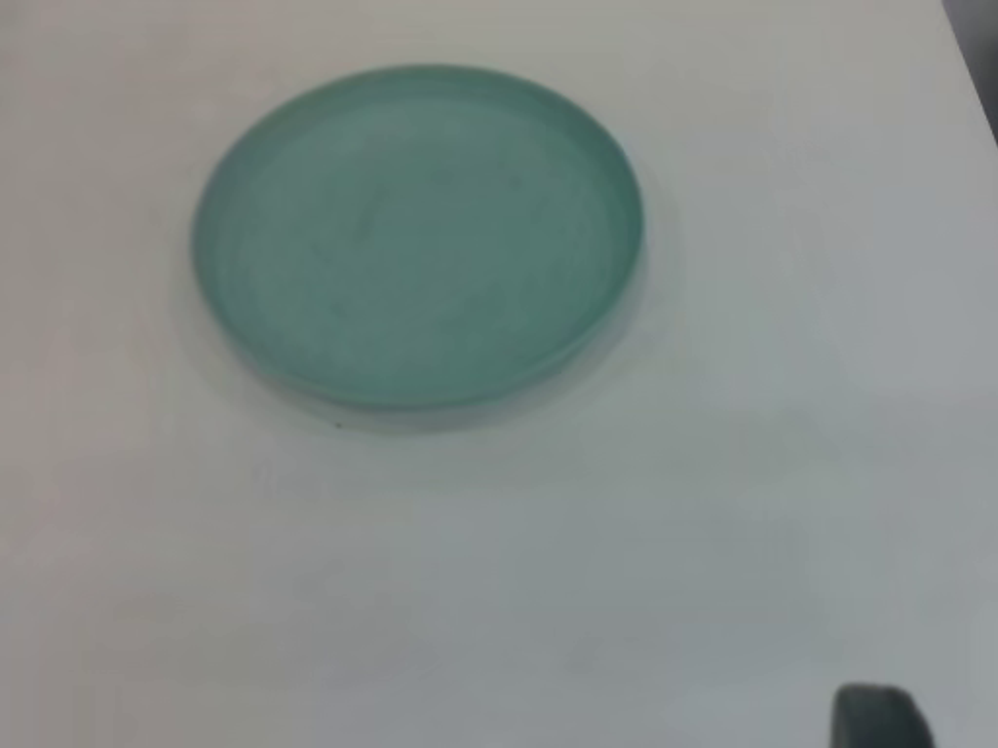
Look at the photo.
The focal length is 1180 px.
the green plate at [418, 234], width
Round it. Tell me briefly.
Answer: 0.21m
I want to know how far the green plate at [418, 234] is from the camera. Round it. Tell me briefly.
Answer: Estimated at 0.56m.
